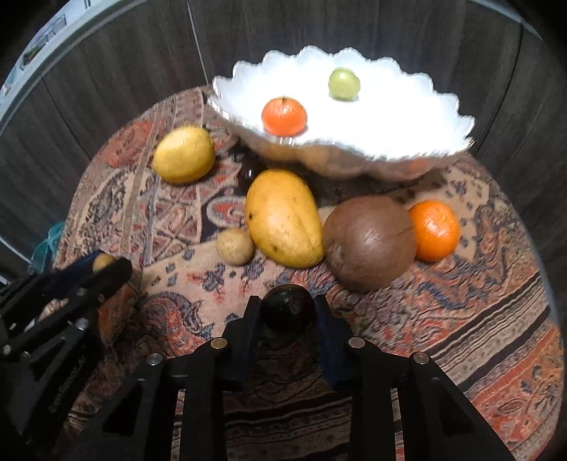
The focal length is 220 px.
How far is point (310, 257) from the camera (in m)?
0.136
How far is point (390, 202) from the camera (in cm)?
11.9
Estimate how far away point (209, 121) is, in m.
0.252
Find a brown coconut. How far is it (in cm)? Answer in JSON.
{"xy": [369, 243], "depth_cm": 10.8}
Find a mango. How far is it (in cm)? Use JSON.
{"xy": [284, 222], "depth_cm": 13.4}
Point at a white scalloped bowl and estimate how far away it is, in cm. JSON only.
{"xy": [354, 149], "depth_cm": 11.0}
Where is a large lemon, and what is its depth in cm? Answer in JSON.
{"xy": [183, 154], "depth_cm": 16.3}
